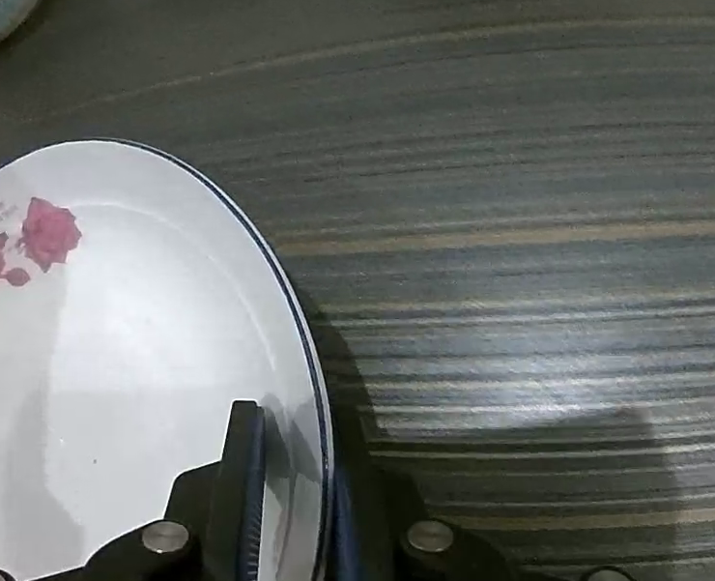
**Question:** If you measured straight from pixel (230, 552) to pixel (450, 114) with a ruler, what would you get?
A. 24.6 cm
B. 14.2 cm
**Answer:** B.

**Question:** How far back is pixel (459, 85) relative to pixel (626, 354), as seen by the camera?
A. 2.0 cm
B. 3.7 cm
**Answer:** B.

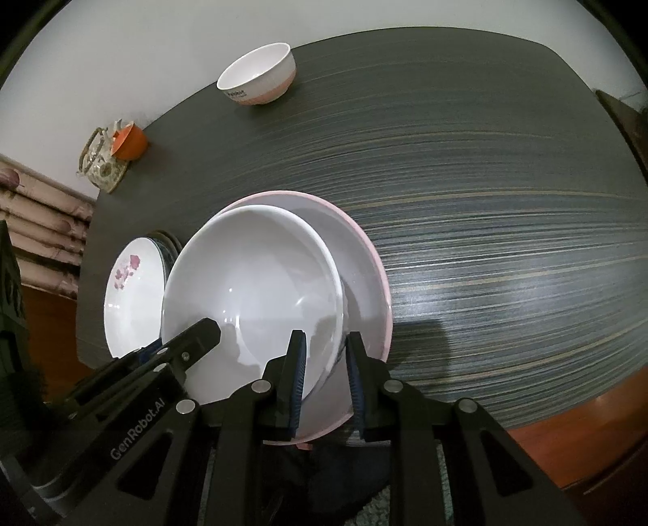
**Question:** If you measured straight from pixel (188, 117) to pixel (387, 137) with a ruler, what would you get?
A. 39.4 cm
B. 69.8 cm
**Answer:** A.

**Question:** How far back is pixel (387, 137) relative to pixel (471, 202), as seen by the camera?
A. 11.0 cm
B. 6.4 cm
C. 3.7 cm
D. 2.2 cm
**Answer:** C.

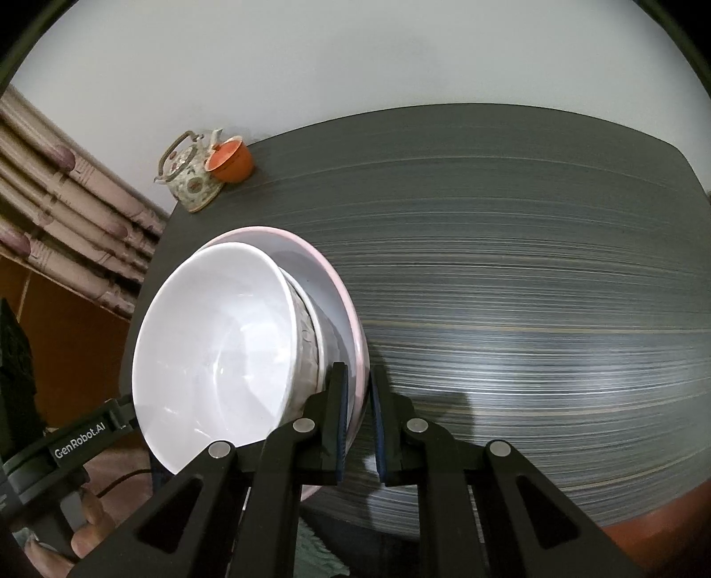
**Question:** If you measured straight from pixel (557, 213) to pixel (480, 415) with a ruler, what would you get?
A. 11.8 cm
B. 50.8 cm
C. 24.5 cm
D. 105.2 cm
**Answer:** C.

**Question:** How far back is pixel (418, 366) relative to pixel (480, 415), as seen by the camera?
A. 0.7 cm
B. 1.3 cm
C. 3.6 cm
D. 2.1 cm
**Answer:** C.

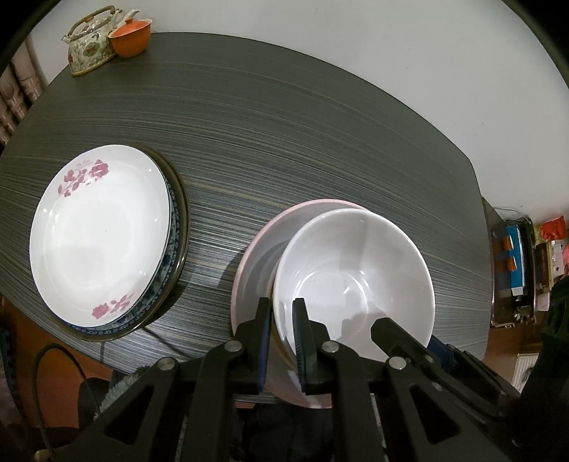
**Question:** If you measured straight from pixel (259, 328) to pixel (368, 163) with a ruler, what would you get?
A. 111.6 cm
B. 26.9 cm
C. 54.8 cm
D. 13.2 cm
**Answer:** B.

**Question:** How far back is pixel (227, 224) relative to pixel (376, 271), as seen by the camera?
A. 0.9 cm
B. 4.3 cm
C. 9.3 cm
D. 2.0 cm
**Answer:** B.

